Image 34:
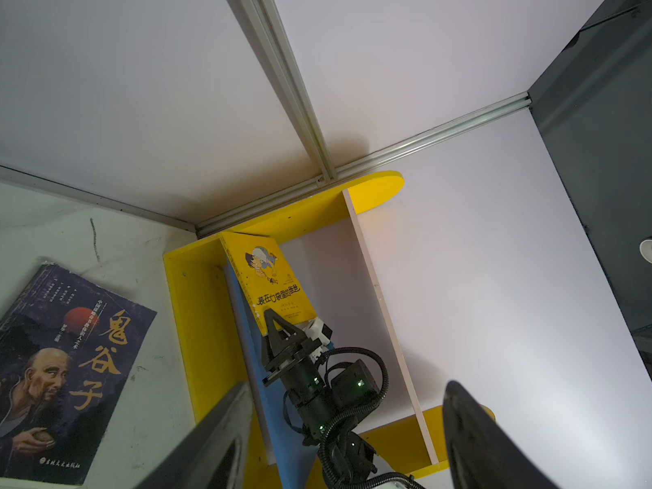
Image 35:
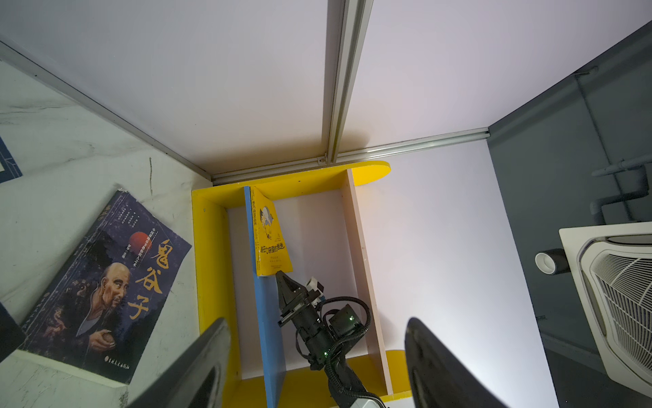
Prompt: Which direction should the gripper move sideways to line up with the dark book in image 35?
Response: left

